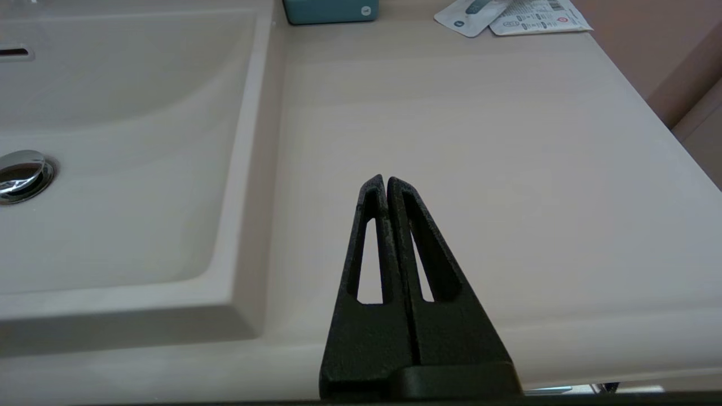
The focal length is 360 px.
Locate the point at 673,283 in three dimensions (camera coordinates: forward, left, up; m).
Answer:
(0.259, -0.225, -0.057)

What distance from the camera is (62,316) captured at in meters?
0.20

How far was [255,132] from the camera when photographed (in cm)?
28.6

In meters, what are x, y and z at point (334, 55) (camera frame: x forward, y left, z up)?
(0.427, 0.034, 0.177)

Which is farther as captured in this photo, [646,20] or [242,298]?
[646,20]

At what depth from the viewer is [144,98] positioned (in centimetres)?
42.7

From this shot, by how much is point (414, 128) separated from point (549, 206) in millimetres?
140

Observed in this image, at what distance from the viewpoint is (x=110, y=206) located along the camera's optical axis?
0.36 metres

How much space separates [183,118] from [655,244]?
0.48 metres

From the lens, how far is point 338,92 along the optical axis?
38.8cm

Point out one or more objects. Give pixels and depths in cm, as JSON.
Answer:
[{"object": "counter", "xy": [507, 170], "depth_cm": 32.2}, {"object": "basin", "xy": [113, 170], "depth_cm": 39.7}]

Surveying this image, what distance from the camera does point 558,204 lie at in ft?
0.99

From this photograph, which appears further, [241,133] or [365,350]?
[241,133]

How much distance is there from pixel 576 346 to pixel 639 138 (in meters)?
0.23

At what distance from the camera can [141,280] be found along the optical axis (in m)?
0.30

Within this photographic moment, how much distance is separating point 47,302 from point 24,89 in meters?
0.36

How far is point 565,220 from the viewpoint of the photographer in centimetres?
29.1

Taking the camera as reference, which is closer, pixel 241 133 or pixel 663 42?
pixel 241 133
